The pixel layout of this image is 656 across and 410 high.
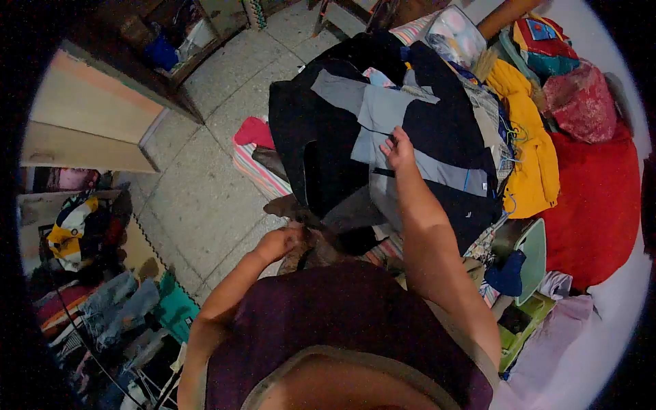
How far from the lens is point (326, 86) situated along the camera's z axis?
24.61 inches

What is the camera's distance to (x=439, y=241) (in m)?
0.332

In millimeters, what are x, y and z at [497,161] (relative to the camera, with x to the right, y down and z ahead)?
(514, -144, 523)

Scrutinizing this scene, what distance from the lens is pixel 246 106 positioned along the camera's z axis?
1206 mm

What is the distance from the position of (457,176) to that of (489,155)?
13.6 centimetres

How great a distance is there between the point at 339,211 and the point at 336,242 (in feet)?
0.461

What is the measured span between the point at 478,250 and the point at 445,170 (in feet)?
1.628

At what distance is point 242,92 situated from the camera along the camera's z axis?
1206 millimetres

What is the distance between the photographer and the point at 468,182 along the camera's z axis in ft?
1.848

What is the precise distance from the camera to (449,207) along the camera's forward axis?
61.0 centimetres

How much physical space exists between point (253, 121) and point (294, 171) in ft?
0.828

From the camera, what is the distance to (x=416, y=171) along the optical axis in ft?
1.576

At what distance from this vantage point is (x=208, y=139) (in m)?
1.217

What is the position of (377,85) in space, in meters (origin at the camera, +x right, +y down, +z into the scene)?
(0.137, -0.413, 0.628)

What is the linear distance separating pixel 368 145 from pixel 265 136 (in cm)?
35.1

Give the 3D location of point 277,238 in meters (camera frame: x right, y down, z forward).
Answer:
(-0.145, 0.078, 0.483)

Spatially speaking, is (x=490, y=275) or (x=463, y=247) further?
(x=490, y=275)

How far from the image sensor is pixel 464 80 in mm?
529

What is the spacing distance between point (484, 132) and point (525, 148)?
276 millimetres
